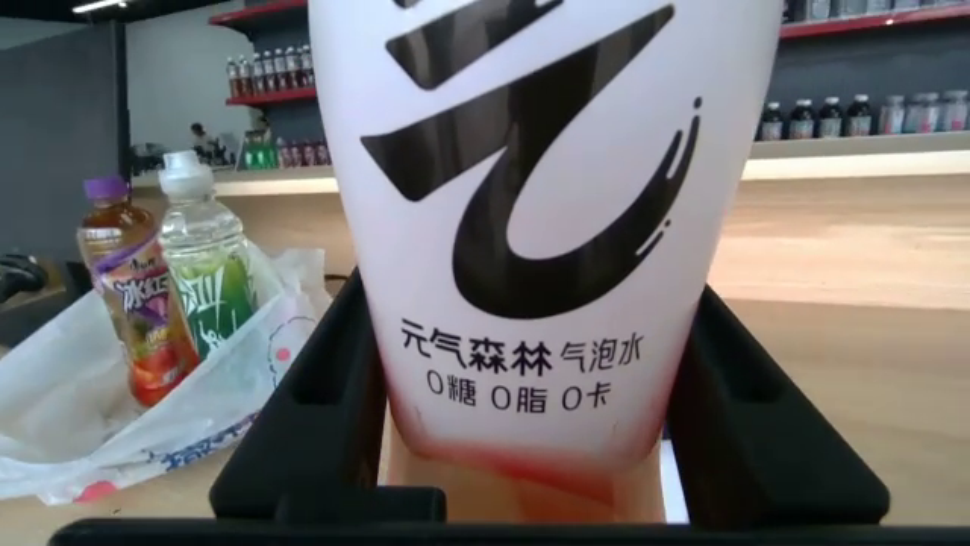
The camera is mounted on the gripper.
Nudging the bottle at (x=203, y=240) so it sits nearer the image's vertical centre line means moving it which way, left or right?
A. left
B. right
B.

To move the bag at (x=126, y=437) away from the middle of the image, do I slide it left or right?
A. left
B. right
A.

